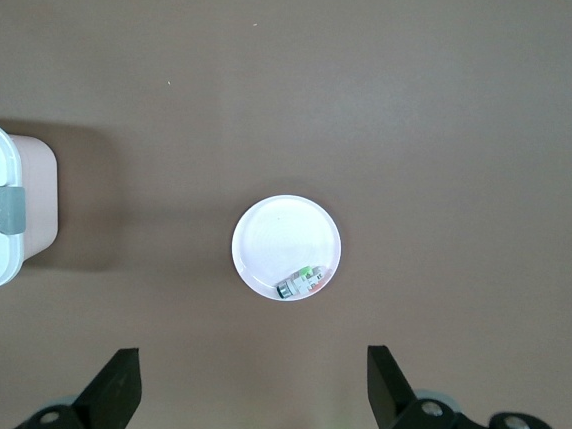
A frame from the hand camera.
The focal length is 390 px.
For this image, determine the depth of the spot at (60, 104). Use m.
0.635m

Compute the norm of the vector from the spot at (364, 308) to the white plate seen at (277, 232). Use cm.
20.8cm

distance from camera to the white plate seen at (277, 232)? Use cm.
66.5cm

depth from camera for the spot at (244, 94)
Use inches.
24.8in

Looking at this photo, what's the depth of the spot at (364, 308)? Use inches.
27.3in

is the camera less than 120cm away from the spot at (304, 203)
yes

